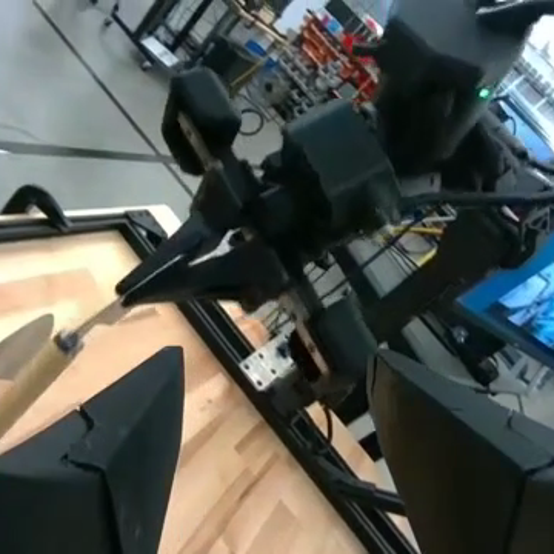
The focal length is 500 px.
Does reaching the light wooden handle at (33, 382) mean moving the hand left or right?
Left.
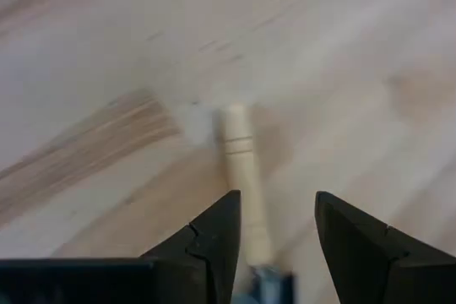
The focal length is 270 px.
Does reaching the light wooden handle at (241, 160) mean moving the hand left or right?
Left.
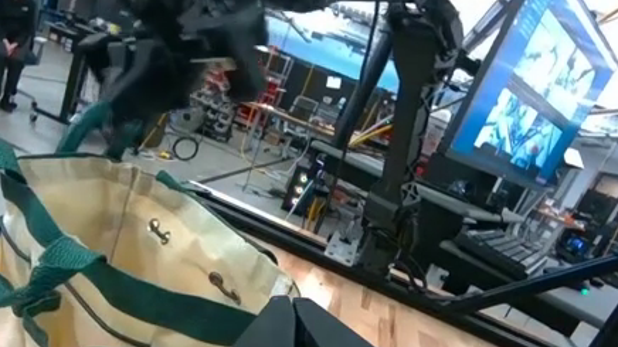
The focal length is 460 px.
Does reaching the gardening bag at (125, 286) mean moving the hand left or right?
Left.
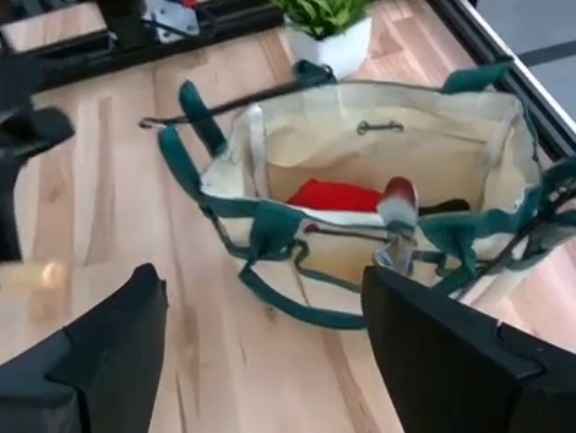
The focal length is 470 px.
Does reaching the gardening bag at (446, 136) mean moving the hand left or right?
Right.
